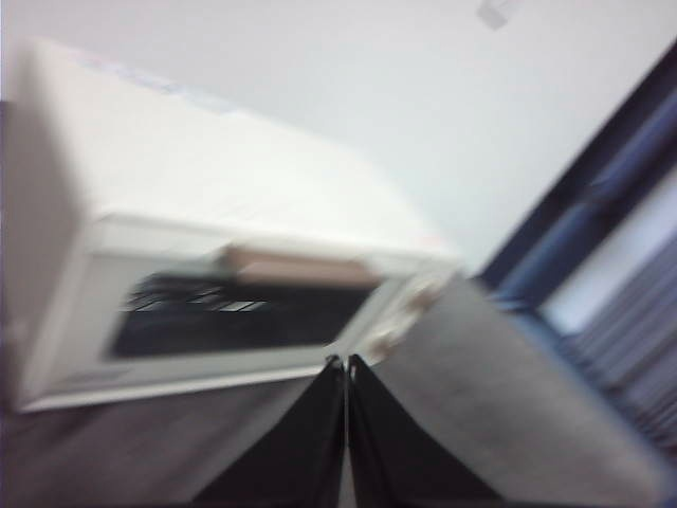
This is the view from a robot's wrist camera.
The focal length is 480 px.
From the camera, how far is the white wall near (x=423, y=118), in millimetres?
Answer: Depth: 1068 millimetres.
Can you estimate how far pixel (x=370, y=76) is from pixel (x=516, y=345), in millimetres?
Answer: The distance is about 590 millimetres.
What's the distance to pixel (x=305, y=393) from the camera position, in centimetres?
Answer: Roughly 9.9 centimetres.
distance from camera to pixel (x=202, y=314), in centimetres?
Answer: Depth: 34.7 centimetres.
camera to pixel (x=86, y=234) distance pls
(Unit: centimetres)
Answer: Pixel (x=86, y=234) sits about 24.9 centimetres away.
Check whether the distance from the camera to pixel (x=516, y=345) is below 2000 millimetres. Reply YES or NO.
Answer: YES
